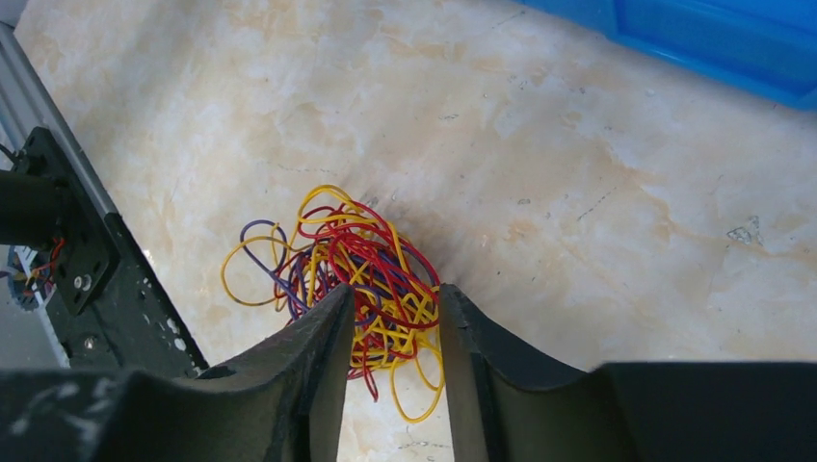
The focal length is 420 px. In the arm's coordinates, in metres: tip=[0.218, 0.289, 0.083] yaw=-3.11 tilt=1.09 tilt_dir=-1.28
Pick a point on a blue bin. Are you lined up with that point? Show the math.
Blue bin: at (744, 40)
Going straight down, the gripper lands at: (459, 294)
Gap right in the picture ≈ 0.113 m
Gap up in the picture ≈ 0.077 m
Picture right, in the arm's axes = (cos(yaw), sin(yaw)) = (cos(-3.11), sin(-3.11)) = (-1.000, -0.032)
Picture up, in the arm's axes = (-sin(yaw), cos(yaw)) = (0.032, -1.000)
Move = gap right × picture right + gap up × picture up = 0.113 × (-1.000, -0.032) + 0.077 × (0.032, -1.000) = (-0.111, -0.081) m
Goal = tip + move = (0.218, 0.289) + (-0.111, -0.081) = (0.107, 0.208) m
Length of the move = √((-0.111)² + (-0.081)²) = 0.137 m
Lined up (within 0.02 m)? 0.137 ≥ 0.02, so no
